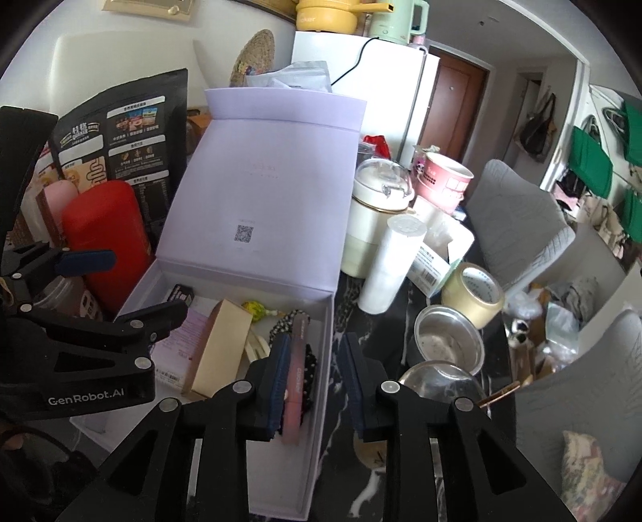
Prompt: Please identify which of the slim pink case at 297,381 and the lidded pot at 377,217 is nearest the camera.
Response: The slim pink case.

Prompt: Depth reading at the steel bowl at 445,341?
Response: Approximately 11.1 inches.

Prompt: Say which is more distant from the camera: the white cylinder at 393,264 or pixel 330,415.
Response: The white cylinder at 393,264.

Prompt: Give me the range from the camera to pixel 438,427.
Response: Approximately 2.5 inches.

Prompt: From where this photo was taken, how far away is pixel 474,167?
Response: Approximately 97.5 inches.

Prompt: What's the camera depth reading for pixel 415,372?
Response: Approximately 5.9 inches.

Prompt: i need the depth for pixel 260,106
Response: Approximately 10.8 inches.

